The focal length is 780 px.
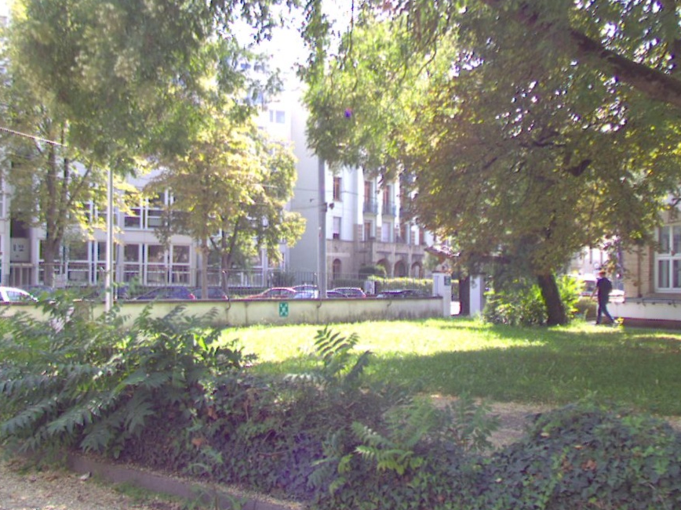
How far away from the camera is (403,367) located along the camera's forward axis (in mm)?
10913

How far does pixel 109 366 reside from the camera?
5387 mm

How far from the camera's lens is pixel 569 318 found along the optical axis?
77.5 feet

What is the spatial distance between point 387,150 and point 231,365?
35.2ft

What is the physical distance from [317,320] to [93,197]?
2206cm

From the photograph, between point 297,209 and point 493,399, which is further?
point 297,209

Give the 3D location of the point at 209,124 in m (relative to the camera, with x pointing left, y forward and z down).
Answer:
(1.97, 11.64, -1.91)

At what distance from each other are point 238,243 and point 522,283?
111ft

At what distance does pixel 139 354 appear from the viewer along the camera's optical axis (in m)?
5.16

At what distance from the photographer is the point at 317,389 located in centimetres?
935

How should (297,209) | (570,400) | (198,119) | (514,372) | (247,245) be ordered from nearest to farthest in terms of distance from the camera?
(570,400)
(514,372)
(198,119)
(247,245)
(297,209)

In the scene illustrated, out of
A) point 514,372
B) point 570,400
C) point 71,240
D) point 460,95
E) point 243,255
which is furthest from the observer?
point 243,255

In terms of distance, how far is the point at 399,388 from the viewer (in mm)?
9052

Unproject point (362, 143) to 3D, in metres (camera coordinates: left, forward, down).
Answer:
(-0.38, 14.77, -2.03)

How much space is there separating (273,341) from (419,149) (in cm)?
497

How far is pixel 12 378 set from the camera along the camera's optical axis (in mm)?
6740

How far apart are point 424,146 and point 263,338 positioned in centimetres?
616

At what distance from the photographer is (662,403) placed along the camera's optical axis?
7.90 metres

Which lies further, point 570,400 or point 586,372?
point 586,372

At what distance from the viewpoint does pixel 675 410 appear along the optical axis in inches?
291

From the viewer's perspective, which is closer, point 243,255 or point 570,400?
point 570,400

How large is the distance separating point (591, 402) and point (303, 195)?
197 feet

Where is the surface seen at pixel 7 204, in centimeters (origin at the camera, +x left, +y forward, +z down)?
(1909, 4360, -285)
